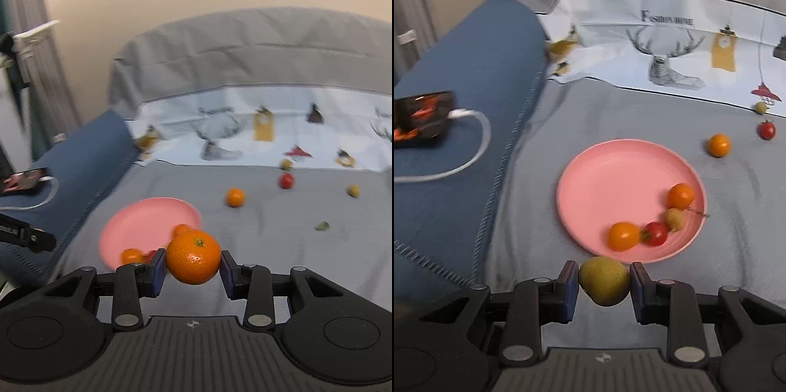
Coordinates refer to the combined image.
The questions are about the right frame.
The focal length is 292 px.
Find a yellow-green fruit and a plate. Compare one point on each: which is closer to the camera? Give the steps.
Yellow-green fruit: at (605, 281), depth ≈ 12.9 cm
Plate: at (606, 175), depth ≈ 42.6 cm
Depths: 12.9 < 42.6
Answer: yellow-green fruit
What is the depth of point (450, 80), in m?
0.328
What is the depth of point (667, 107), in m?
0.535
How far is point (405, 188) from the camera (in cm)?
23.3
